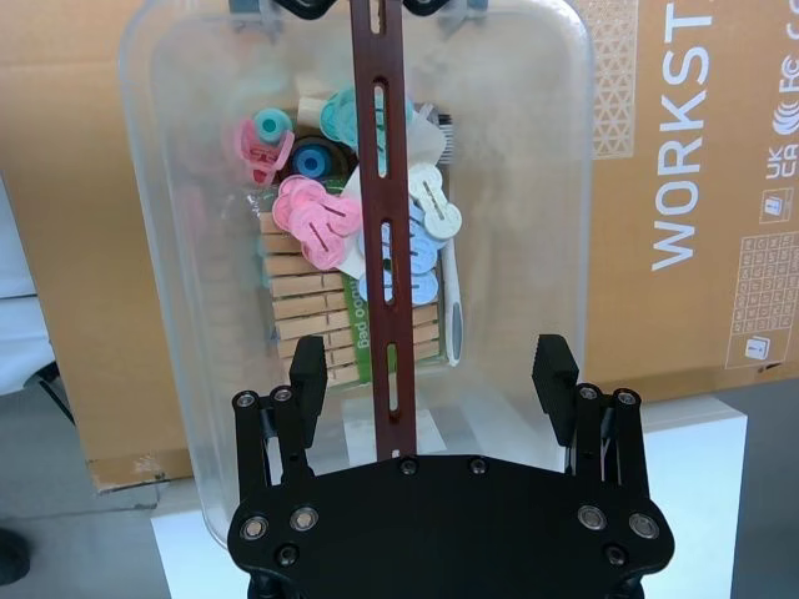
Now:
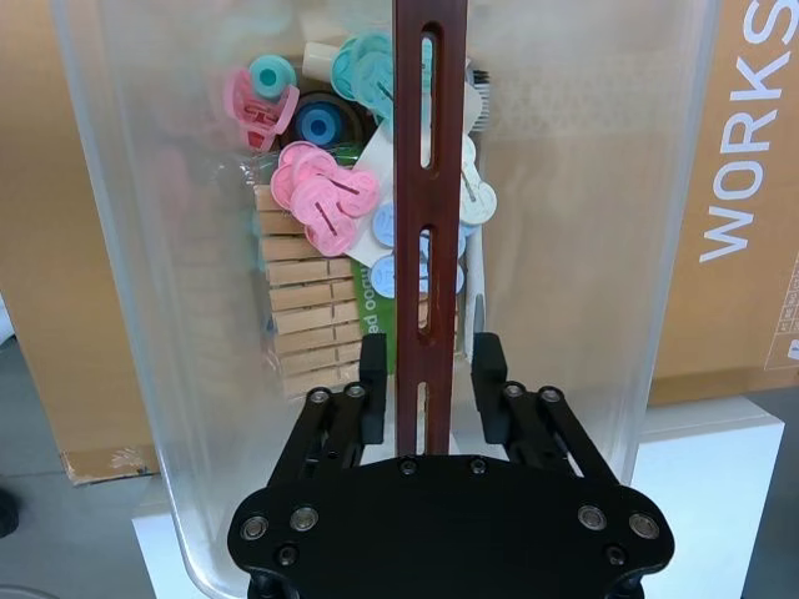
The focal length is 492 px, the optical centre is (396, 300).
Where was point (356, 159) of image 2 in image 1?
[342, 188]
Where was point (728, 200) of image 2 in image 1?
[670, 215]
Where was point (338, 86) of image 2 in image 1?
[326, 130]
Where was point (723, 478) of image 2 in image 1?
[696, 471]
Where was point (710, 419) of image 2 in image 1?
[679, 415]
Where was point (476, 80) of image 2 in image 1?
[441, 122]
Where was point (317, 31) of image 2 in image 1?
[309, 88]
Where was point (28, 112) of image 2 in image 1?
[74, 162]
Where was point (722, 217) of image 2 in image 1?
[667, 230]
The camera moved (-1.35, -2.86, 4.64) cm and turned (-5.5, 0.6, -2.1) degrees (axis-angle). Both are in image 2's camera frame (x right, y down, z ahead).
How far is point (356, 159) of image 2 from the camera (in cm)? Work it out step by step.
Same point in image 1: (342, 188)
Lens distortion: small
Corrected for the turn = (342, 188) rotated by (5.5, -0.6, 2.1) degrees = (340, 135)
Shift in y = 135 - 159 = -24 px
Pixels from centre = 135 - 300 = -165 px
Depth = (focal length * move down - pixels from centre * move ahead) / shift = (492 * (-2.86) - (-165) * 4.64) / (-24) = (-1407.12 - (-765.6)) / (-24) = -641.52 / (-24) = 26.7 cm
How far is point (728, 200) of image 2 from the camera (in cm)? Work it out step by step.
Same point in image 1: (670, 215)
Lens distortion: small
Corrected for the turn = (670, 215) rotated by (5.5, -0.6, 2.1) degrees = (673, 176)
Shift in x = 673 - 728 = -55 px
Pixels from centre = 673 - 396 = 277 px
Depth = (focal length * move right - pixels from centre * move ahead) / shift = (492 * (-1.35) - 277 * 4.64) / (-55) = (-664.2 - 1285.28) / (-55) = -1949.48 / (-55) = 35.4 cm
